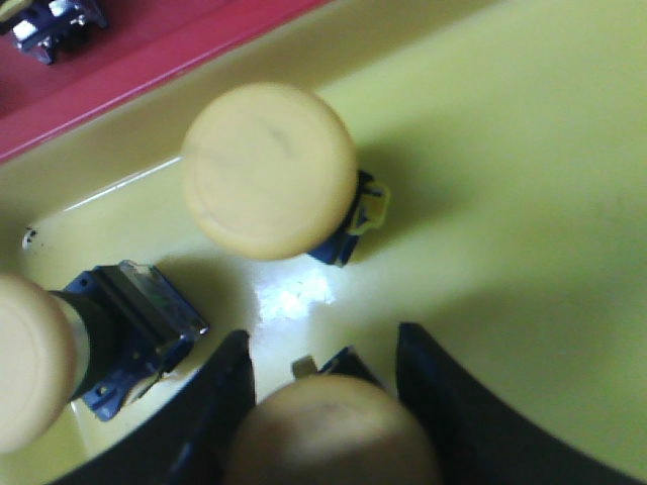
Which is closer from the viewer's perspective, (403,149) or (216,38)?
(216,38)

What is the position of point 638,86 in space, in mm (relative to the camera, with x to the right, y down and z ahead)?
(106, -48, 168)

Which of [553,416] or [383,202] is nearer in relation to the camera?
[383,202]

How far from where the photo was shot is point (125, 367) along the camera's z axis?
0.457 feet

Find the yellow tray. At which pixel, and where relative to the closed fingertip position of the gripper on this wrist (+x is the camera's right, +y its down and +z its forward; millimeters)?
(505, 202), offset (60, -42, 54)

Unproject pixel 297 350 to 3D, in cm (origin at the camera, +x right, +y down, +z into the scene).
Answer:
(-0.8, 4.2, 17.5)

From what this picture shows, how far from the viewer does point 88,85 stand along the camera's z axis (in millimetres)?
162

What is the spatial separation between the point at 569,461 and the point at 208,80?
141mm

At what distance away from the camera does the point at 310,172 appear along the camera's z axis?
0.102 m

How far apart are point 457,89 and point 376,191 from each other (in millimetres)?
62

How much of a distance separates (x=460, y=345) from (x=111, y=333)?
0.109 metres

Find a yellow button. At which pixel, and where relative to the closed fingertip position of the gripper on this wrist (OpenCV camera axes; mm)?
(329, 429), offset (-2, 1, -34)

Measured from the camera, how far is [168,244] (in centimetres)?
18.5

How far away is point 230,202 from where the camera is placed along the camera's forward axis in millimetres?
103

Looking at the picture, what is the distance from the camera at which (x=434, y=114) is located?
0.176m

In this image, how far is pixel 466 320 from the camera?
168 mm

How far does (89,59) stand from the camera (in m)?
0.194

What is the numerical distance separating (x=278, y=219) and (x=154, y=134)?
3.65 inches

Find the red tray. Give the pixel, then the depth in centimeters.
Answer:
[153, 52], 15.9 centimeters

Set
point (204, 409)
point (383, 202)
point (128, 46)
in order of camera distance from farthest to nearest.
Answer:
point (128, 46), point (383, 202), point (204, 409)
